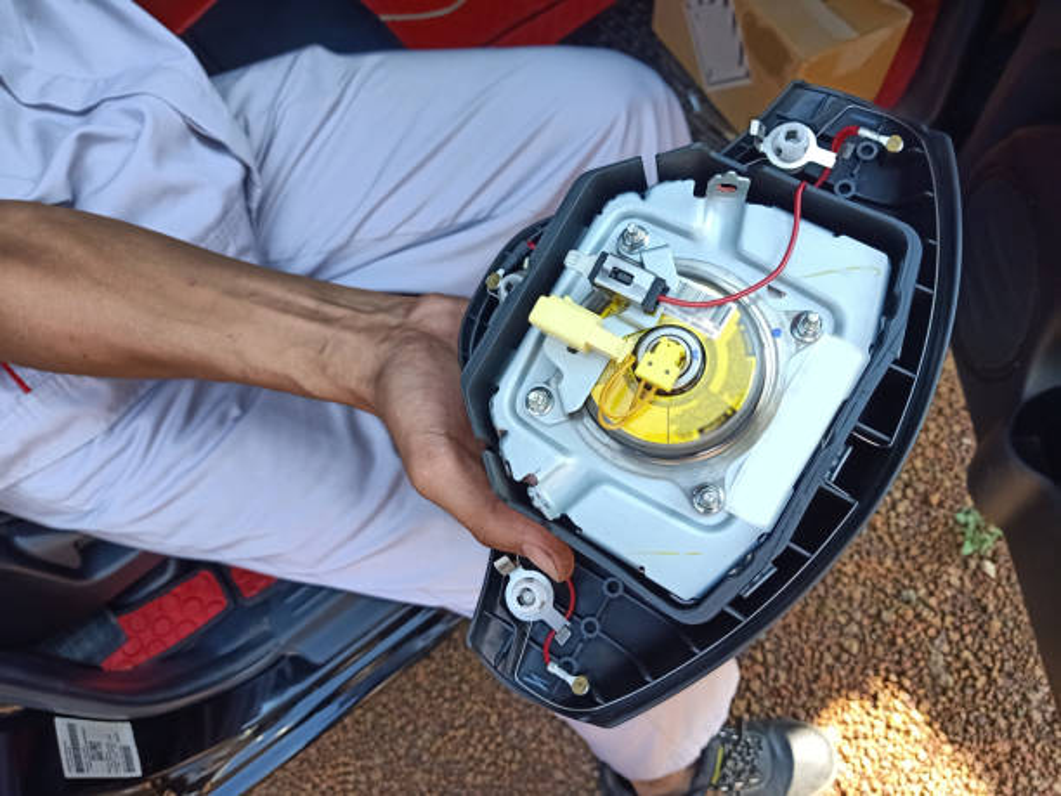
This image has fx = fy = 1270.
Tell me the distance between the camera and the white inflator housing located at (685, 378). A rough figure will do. 47 cm
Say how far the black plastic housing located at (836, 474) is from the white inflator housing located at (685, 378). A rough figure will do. 8 cm
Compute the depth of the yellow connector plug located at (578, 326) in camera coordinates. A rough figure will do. 47 cm
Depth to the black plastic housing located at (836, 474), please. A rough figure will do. 51 cm
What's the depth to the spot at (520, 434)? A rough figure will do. 49 cm
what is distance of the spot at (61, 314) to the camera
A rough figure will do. 58 cm
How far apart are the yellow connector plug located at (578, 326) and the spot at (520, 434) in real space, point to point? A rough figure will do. 5 cm
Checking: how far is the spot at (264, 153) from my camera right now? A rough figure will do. 69 cm
